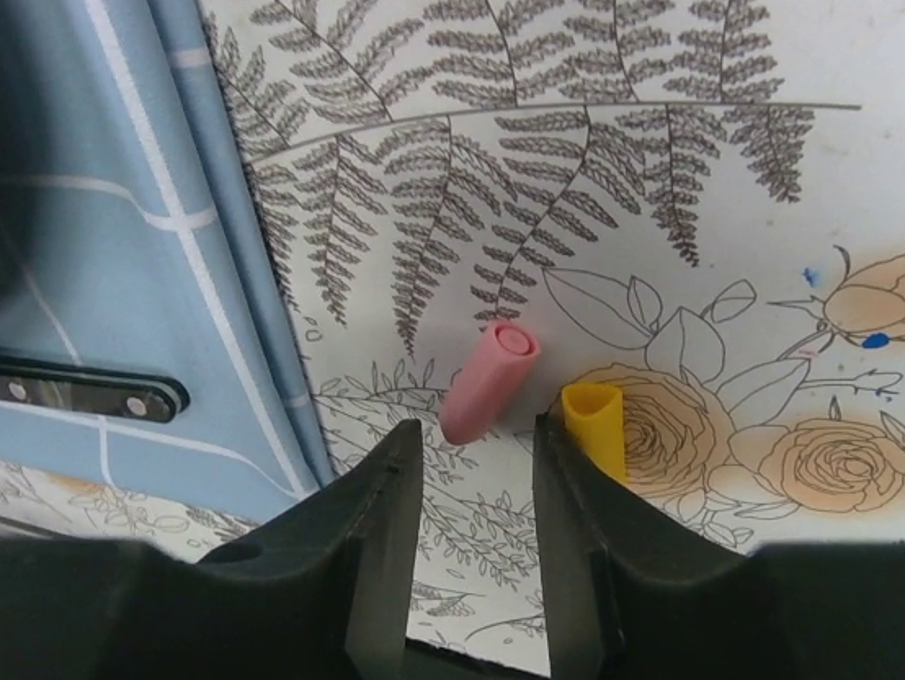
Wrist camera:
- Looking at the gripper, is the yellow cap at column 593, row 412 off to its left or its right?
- right
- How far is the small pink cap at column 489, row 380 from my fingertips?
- 1.9 centimetres
